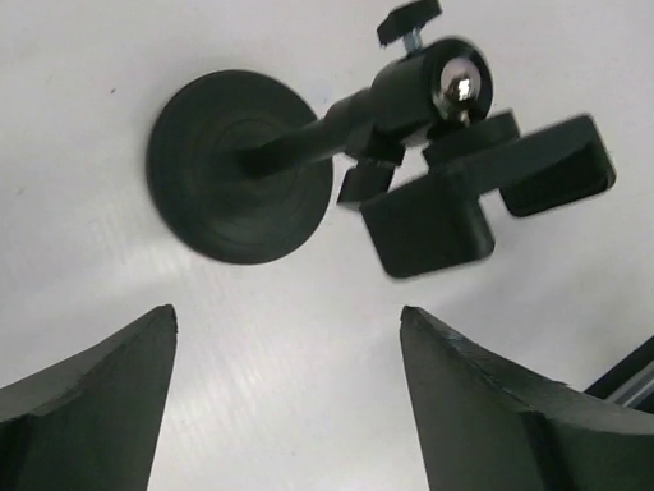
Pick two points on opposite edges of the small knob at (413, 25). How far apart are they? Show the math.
Real size ≈ 1.8 cm
Endpoints: (380, 39), (436, 17)
Size in pixels = √((436 − 380)² + (39 − 17)²) = 60 px
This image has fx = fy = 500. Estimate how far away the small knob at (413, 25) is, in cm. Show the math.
Depth = focal length × real size / size in pixels = 500 × 1.8 / 60 = 15.0 cm
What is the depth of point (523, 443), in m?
0.071
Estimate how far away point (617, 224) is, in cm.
44.4
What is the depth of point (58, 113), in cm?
25.5
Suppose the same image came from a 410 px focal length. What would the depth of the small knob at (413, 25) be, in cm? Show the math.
Depth = focal length × real size / size in pixels = 410 × 1.8 / 60 = 12.3 cm
